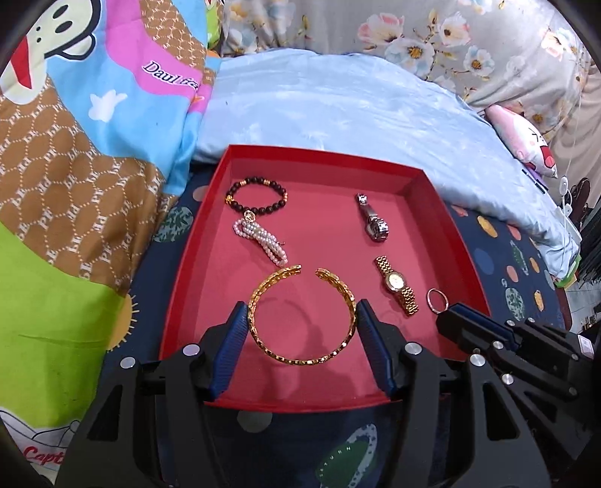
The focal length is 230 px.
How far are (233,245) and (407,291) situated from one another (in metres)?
0.166

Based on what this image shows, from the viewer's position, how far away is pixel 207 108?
30.0 centimetres

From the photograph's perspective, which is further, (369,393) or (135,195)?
(135,195)

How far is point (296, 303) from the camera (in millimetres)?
185

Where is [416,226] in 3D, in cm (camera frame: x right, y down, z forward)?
(14.3, -2.2, 26.1)

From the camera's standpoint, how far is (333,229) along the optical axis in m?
0.240

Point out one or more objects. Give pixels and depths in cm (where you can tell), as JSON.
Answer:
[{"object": "gold bangle", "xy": [302, 317]}, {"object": "red tray", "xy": [466, 255], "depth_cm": 17.9}]

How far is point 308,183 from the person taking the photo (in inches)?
10.91

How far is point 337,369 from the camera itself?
15.6 cm

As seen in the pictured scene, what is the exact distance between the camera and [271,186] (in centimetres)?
26.4

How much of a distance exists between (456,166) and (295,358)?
0.391 meters

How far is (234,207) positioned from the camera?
0.775ft

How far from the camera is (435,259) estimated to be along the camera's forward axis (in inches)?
8.87

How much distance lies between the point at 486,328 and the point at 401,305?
0.096 m

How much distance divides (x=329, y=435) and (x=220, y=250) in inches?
7.16

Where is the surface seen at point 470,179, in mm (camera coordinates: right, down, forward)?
(292, -111, 307)

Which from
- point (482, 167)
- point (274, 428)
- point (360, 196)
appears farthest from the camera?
point (482, 167)

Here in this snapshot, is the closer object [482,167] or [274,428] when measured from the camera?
[274,428]
